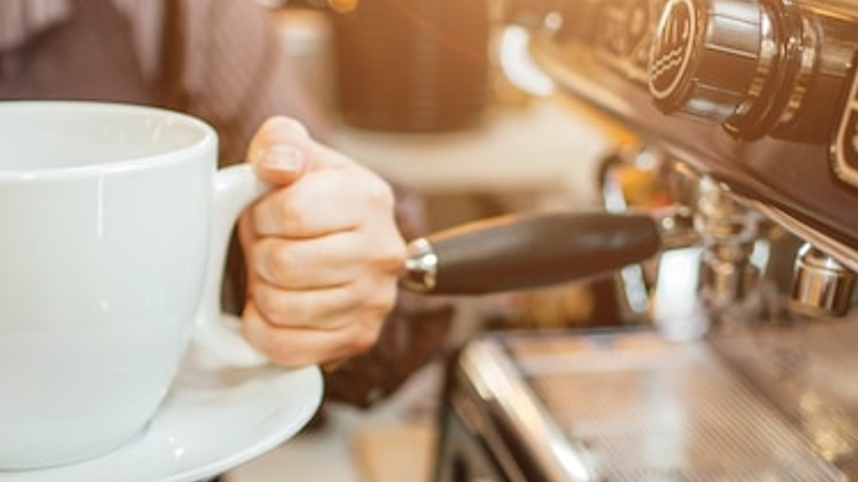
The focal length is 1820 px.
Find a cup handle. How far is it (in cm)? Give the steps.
Pixel: (209, 308)
Edge pixels: (219, 363), (232, 166)
Size in the image = sqrt((232 - 219)^2 + (363 - 166)^2) = 197 px
Physical size ≈ 8.6 cm
Distance from the camera = focal length * physical size / size in the image = 1820 * 8.6 / 197 = 79.5 cm
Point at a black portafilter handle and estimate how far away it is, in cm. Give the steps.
Pixel: (528, 251)
Edge pixels: (402, 271), (659, 235)
Size in the image = sqrt((659 - 402)^2 + (271 - 235)^2) = 260 px
Physical size ≈ 11.6 cm
Distance from the camera = focal length * physical size / size in the image = 1820 * 11.6 / 260 = 81.2 cm
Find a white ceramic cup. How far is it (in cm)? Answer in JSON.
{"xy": [19, 267], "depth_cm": 66.6}
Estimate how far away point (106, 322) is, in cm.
69.2
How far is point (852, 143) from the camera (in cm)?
60.7
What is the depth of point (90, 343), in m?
0.693
